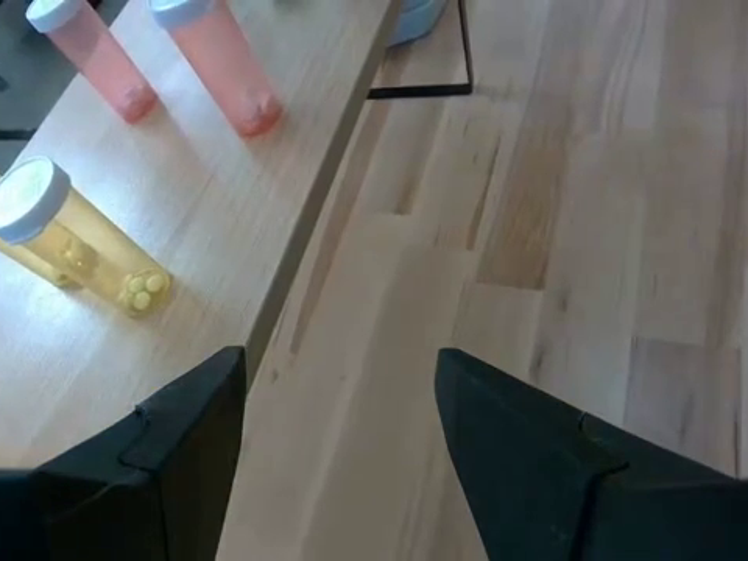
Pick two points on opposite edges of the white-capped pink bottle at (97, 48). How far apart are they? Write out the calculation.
True size ≈ 2.2 cm
Opposite edges: (78, 67), (112, 35)
Size in pixels = √((112 − 78)² + (67 − 35)²) = 47 px
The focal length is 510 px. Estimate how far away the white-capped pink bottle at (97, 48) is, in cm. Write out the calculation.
Depth = focal length × true size / size in pixels = 510 × 2.2 / 47 = 23.9 cm
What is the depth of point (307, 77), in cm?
21.8
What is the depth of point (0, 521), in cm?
3.4
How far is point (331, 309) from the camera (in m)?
0.328
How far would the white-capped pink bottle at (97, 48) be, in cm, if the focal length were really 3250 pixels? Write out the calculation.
Depth = focal length × true size / size in pixels = 3250 × 2.2 / 47 = 152.1 cm
